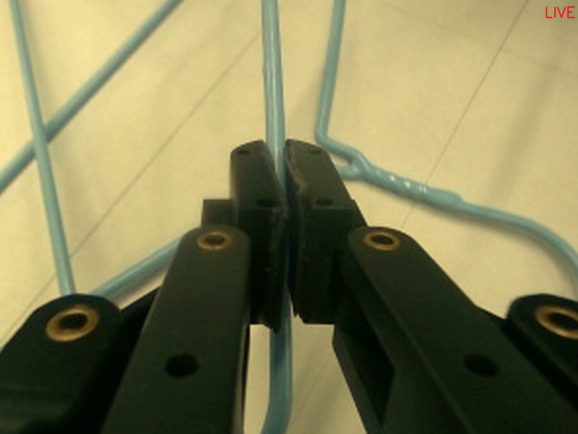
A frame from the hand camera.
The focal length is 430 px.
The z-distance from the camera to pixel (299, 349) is 13.2 cm.
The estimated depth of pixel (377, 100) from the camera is 17.2 cm.
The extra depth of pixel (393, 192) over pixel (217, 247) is 7.7 cm.
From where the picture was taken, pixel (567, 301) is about 7.1 cm away.
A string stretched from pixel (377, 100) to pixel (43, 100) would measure 13.9 cm.
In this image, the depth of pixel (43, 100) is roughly 16.9 cm.
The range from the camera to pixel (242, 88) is 17.4 cm.
